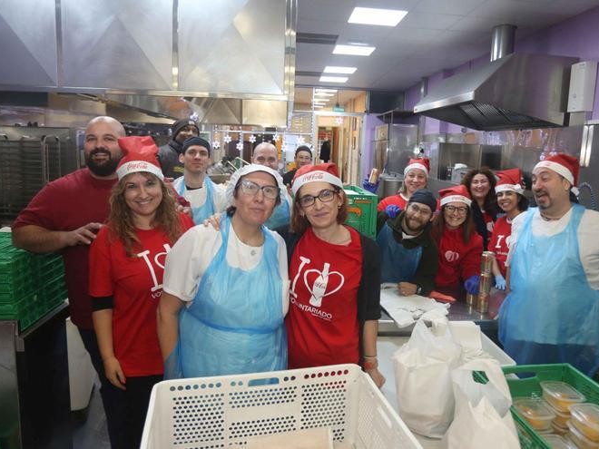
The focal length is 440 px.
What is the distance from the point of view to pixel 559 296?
6.53 ft

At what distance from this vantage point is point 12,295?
1.71 meters

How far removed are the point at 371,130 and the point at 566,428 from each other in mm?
10024

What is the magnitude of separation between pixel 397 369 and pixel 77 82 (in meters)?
2.84

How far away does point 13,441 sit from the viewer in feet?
5.99

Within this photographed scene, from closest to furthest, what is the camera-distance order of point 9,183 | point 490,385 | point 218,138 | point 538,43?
point 490,385 < point 9,183 < point 538,43 < point 218,138

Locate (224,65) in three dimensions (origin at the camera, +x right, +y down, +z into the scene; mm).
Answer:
(-496, -1062, 3003)

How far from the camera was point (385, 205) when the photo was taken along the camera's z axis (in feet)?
10.8

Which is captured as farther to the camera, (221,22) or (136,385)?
(221,22)

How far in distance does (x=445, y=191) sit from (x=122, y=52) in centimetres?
229

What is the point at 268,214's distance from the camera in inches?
60.2

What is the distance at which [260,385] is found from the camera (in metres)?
1.00

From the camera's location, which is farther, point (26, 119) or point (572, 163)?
point (26, 119)

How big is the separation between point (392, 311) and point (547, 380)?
0.85m

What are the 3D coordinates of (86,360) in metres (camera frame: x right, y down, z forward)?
(-1.25, 0.80, 2.68)

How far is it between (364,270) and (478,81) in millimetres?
3466

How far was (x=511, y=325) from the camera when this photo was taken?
211 cm

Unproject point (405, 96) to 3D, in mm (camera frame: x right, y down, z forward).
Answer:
(2453, -2957, 10159)

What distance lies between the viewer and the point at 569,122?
419 centimetres

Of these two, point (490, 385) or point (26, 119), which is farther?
point (26, 119)

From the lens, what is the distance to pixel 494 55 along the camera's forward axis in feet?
16.0

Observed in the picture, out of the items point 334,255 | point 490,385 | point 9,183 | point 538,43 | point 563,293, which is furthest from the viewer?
point 538,43

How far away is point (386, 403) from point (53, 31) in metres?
3.10
